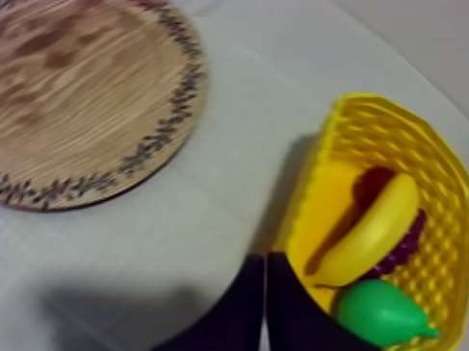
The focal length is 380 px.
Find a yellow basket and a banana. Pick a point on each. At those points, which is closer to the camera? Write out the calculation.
Yellow basket: pixel (374, 135), depth ≈ 36.2 cm
Banana: pixel (374, 237), depth ≈ 30.0 cm
Compare the depths: 30.0 < 36.2
Closer: banana
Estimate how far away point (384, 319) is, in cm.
29.2
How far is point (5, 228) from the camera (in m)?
0.249
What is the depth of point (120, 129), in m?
0.319
